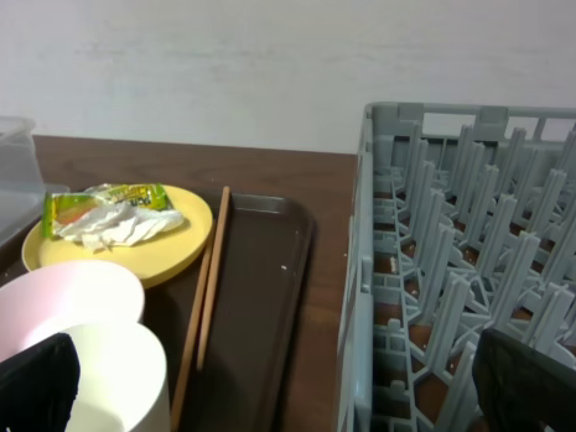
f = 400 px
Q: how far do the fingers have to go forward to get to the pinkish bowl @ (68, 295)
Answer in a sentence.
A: Moving straight along its axis, the tool tip reaches the level of the pinkish bowl @ (68, 295) after 18.8cm.
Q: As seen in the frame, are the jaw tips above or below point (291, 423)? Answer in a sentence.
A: In the frame, the jaw tips are above point (291, 423).
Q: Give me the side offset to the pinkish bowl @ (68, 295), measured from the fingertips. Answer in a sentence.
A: The left-right offset of the pinkish bowl @ (68, 295) with respect to the end effector is 15.7cm left.
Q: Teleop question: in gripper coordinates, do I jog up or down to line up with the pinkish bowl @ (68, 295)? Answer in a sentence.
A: In gripper coordinates, pointing straight at the pinkish bowl @ (68, 295) requires the gripper to move down.
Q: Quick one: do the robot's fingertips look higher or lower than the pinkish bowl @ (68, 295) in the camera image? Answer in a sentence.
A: The robot's fingertips are lower in the camera image.
